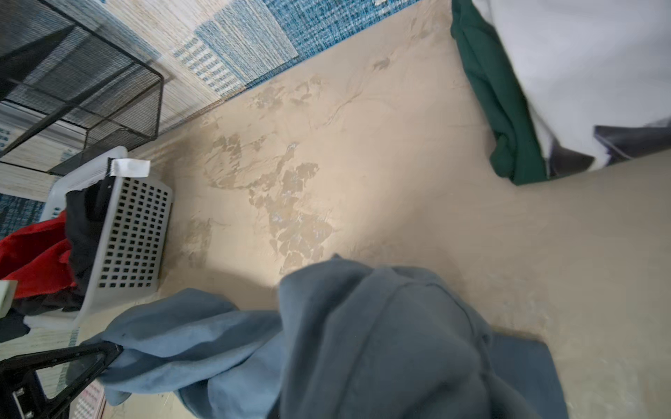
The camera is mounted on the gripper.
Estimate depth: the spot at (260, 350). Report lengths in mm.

I'd say 202 mm.

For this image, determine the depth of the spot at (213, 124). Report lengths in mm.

Estimated at 474 mm.

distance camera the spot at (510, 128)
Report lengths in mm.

Its depth is about 197 mm.

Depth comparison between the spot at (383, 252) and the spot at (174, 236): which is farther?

That would be the spot at (174, 236).

